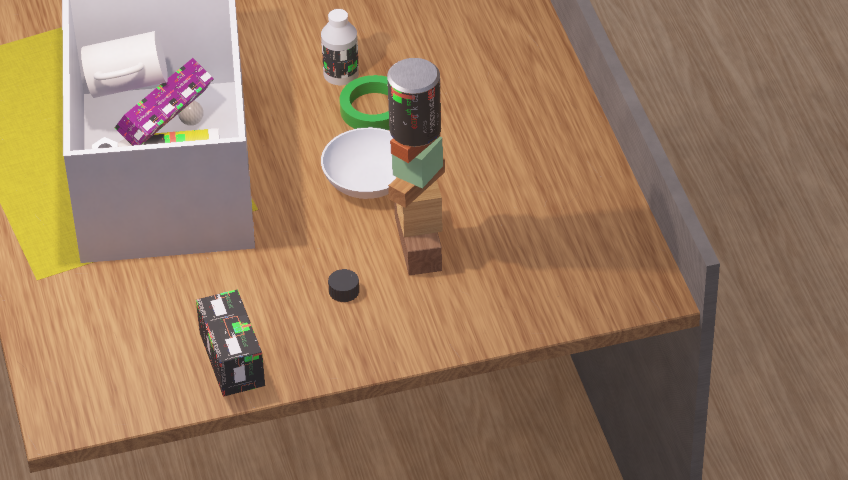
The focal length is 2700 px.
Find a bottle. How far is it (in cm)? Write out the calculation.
Pixel: (339, 49)
Edge pixels: (322, 47), (357, 46)
Size in the image = sqrt((357 - 322)^2 + (47 - 46)^2) = 35 px
Actual size: about 5.5 cm
Distance = focal length * actual size / size in the image = 2700 * 5.5 / 35 = 424.3 cm
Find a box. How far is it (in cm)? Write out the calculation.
Pixel: (164, 103)
Edge pixels: (153, 90), (174, 115)
Size in the image = sqrt((174 - 153)^2 + (115 - 90)^2) = 33 px
Actual size: about 5.0 cm
Distance = focal length * actual size / size in the image = 2700 * 5.0 / 33 = 409.1 cm
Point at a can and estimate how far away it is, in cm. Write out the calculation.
Pixel: (414, 102)
Edge pixels: (412, 58), (416, 146)
Size in the image = sqrt((416 - 412)^2 + (146 - 58)^2) = 88 px
Actual size: about 12.5 cm
Distance = focal length * actual size / size in the image = 2700 * 12.5 / 88 = 383.5 cm
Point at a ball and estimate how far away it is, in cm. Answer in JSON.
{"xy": [191, 114], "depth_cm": 418.8}
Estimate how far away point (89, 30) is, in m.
4.181
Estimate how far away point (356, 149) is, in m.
4.151
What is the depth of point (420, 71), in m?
3.784
